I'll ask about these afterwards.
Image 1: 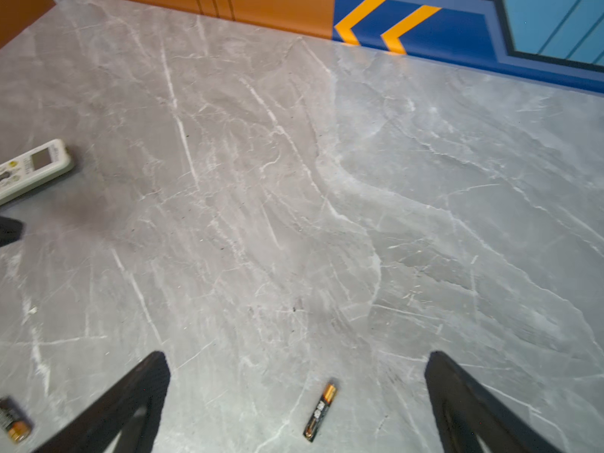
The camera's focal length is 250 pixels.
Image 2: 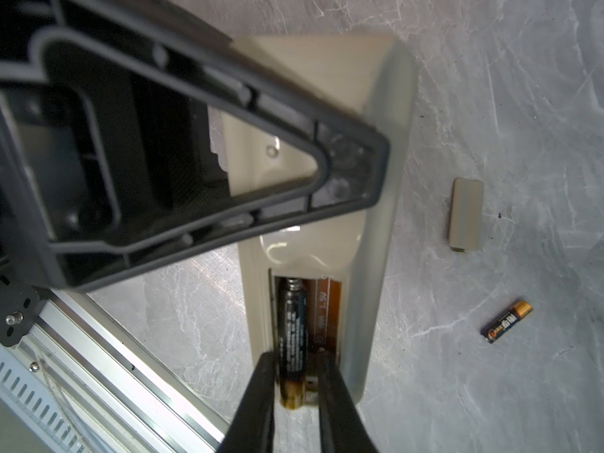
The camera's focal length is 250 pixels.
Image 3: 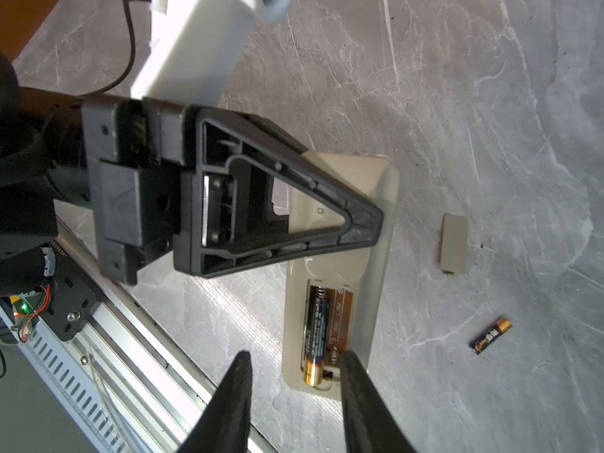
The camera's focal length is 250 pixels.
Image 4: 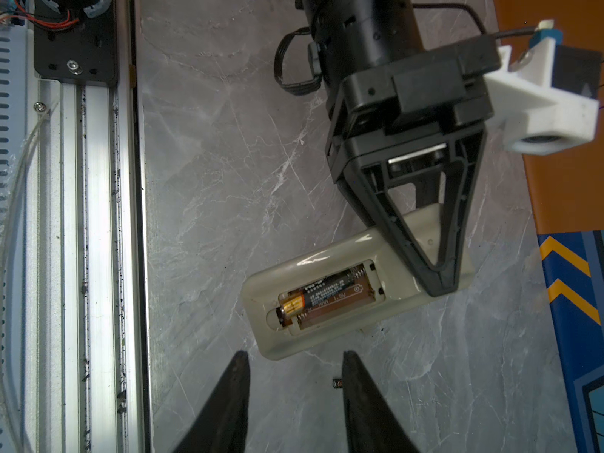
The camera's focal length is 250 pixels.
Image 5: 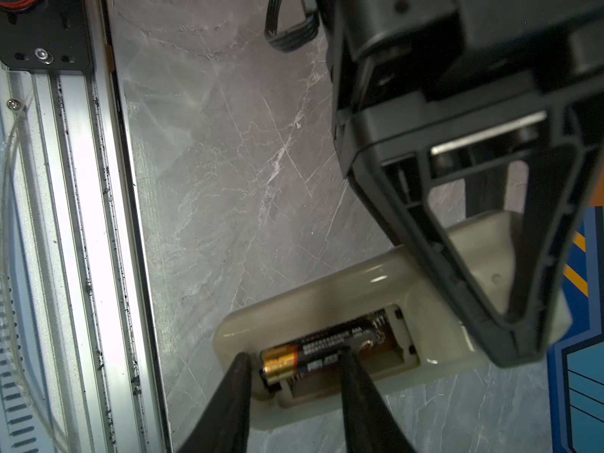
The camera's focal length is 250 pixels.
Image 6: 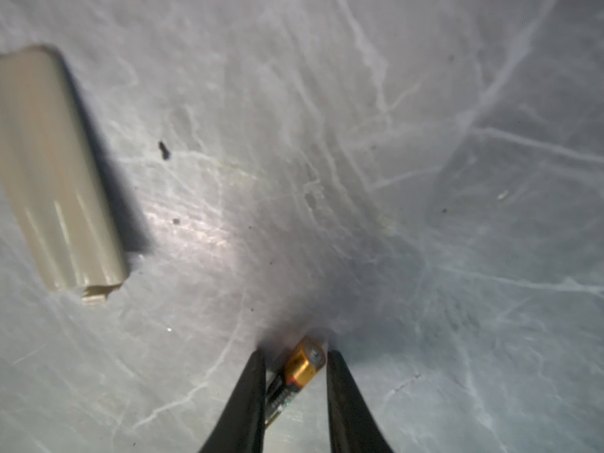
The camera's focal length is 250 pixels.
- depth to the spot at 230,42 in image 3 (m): 0.109
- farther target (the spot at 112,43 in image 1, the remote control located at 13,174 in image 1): spot at 112,43 in image 1
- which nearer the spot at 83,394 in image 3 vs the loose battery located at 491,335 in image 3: loose battery located at 491,335 in image 3
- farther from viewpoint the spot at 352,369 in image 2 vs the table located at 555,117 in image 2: table located at 555,117 in image 2
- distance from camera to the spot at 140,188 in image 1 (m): 0.325
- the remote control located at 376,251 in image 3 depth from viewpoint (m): 0.116
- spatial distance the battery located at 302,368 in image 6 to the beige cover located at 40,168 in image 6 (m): 0.094
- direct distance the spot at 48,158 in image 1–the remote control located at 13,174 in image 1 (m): 0.042
